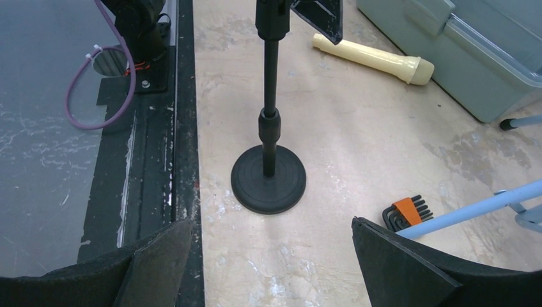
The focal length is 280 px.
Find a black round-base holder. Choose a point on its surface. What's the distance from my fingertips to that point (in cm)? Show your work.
Where the fingertips would meet: pixel (271, 225), depth ≈ 14.6 cm
Black round-base holder: pixel (268, 195), depth ≈ 38.5 cm
Ahead = object depth − fingertip depth = 38.5 − 14.6 = 23.9 cm
Right of the fingertips ≈ -0.8 cm
Down from the fingertips ≈ 1.7 cm
Distance = √(ahead² + right² + down²) = √(23.9² + (-0.8)² + 1.7²) = 24.0 cm
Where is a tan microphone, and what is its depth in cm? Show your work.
Location: (413, 70)
Edge pixels: (315, 47), (431, 74)
Size in pixels = √((431 − 315)² + (74 − 47)²) = 119 px
True size ≈ 22.4 cm
Distance from the camera = focal length × true size / size in pixels = 280 × 22.4 / 119 = 52.7 cm
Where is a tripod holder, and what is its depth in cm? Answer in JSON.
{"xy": [268, 172], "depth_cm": 38.4}
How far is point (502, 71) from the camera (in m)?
0.406
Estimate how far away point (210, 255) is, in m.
0.354
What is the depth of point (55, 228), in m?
0.357
